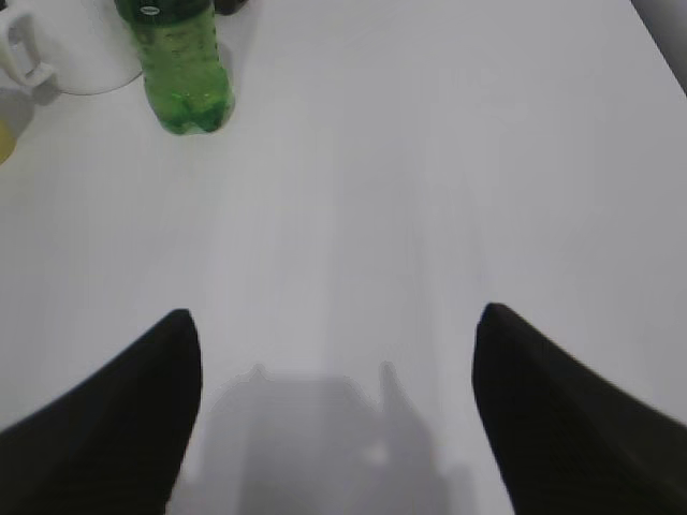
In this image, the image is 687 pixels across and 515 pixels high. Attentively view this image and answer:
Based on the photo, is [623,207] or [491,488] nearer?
[491,488]

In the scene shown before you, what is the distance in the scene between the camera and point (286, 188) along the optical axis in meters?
0.333

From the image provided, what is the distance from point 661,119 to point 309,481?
33.2 cm

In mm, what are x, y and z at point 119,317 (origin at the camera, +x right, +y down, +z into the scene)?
(-120, 42, 281)

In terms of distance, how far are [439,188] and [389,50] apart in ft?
0.476

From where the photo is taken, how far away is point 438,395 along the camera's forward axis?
10.10 inches

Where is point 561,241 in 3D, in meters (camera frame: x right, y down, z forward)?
(0.126, 0.002, 0.309)

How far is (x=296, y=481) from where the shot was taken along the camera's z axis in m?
0.235

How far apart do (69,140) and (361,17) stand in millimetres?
247

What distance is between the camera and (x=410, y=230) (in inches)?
12.37

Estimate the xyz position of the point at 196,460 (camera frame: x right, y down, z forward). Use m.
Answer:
(-0.067, 0.101, 0.240)

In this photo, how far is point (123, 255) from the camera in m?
0.304

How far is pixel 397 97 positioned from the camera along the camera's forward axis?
1.262 feet

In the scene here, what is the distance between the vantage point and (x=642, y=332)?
27.6 cm

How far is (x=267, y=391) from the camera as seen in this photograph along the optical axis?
0.847ft

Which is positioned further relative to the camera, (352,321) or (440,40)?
(440,40)

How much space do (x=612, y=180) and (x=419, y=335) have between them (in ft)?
0.553

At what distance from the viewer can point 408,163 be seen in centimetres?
34.6

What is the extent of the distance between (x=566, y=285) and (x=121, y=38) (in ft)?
1.070

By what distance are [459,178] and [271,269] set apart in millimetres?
135

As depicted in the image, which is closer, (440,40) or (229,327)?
(229,327)
